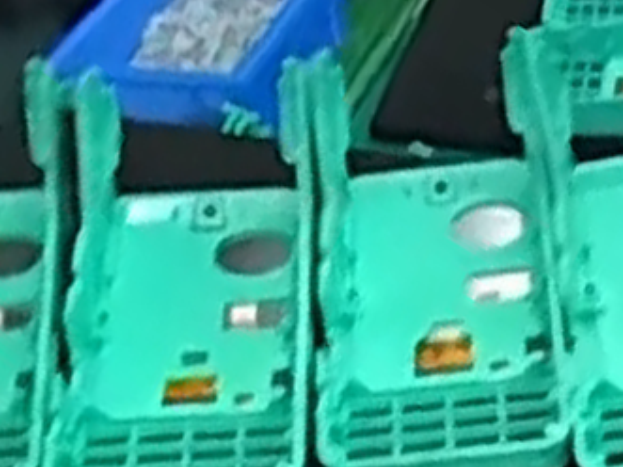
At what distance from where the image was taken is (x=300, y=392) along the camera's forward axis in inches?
17.75

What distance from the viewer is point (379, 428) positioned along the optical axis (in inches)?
17.83

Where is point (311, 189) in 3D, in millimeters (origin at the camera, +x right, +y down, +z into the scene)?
(0, -15, 521)

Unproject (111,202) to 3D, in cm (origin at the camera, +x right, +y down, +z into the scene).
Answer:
(-6.8, -1.1, 53.5)

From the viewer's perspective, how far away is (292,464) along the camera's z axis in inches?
16.87

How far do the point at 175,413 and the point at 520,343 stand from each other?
10.8 cm

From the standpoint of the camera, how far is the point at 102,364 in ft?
1.595

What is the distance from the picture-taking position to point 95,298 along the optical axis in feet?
1.662

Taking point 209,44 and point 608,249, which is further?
point 209,44

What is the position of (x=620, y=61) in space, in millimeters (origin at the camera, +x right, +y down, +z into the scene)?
(150, -84, 727)

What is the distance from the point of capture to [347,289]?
19.75 inches

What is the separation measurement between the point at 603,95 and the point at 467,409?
12.32 inches

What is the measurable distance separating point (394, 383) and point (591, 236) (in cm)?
9.0

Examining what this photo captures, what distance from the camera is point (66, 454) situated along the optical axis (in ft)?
1.491

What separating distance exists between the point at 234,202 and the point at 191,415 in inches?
4.08

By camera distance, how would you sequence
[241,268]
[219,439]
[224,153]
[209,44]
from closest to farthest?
[219,439], [241,268], [224,153], [209,44]

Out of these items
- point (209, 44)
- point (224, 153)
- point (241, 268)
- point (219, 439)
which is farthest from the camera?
point (209, 44)

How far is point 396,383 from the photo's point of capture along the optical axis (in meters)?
0.465

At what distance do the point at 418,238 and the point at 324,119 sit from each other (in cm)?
5.3

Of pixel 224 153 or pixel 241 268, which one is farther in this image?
pixel 224 153

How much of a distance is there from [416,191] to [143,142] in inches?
4.53

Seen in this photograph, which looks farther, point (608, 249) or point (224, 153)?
point (224, 153)

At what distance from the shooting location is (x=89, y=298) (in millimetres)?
505
